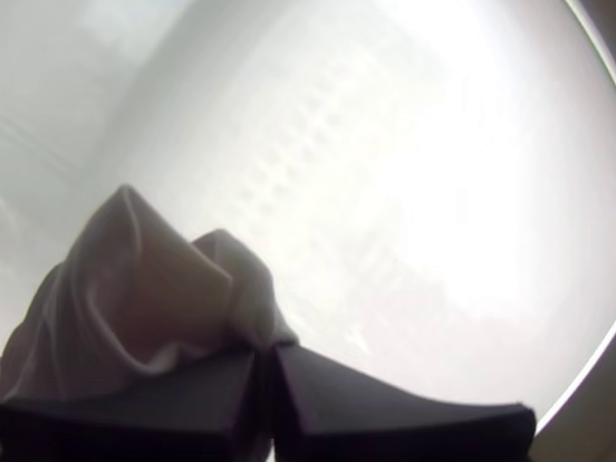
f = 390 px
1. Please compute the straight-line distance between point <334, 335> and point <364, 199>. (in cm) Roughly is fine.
About 26 cm, straight-line.
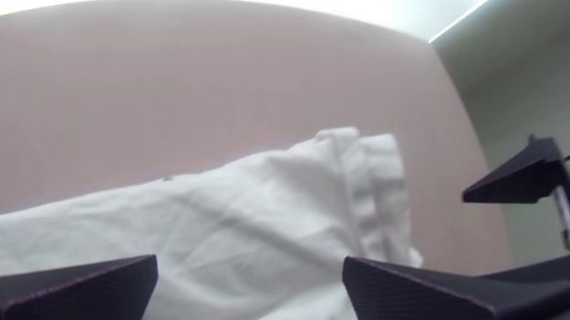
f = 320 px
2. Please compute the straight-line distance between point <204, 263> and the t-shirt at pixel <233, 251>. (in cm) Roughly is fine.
About 2 cm, straight-line.
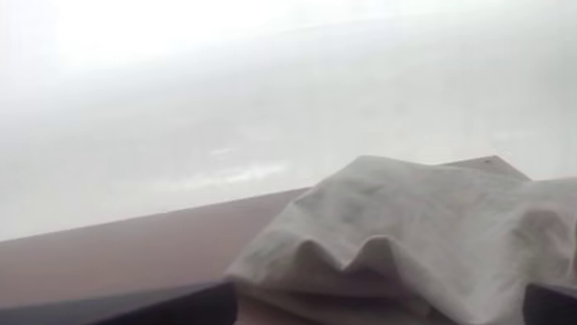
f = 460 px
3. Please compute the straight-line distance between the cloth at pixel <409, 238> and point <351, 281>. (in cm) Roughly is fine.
About 5 cm, straight-line.
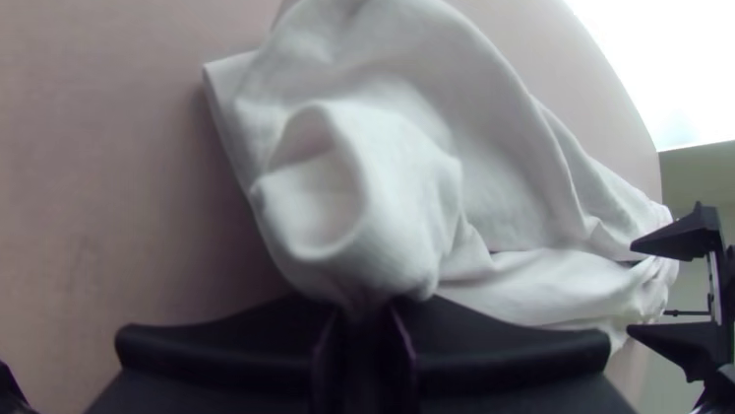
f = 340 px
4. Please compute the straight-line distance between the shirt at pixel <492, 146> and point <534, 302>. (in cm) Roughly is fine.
About 8 cm, straight-line.
